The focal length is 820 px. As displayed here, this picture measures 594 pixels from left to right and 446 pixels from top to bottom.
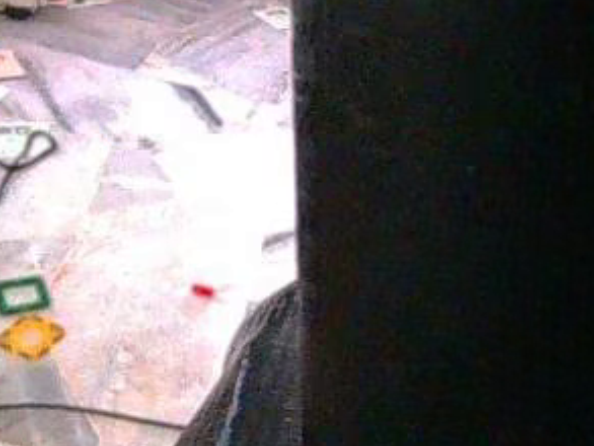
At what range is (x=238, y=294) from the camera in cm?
134.9

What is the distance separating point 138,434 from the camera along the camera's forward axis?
1.099m

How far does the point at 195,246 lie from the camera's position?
1.439 metres

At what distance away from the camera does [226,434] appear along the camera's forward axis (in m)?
0.068

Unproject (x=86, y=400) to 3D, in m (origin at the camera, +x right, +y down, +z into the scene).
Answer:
(-0.284, 0.241, 1.139)

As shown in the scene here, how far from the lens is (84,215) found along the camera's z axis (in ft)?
4.831

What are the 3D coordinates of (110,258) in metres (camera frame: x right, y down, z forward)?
(-0.304, 0.059, 1.388)

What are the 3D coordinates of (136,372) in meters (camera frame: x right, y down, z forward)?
(-0.226, 0.212, 1.190)

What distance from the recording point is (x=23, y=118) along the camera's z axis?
1.715m

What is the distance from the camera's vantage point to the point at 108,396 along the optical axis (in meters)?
1.150

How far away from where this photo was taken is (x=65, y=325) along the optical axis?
1.253 m

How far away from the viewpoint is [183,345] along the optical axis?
4.071 ft
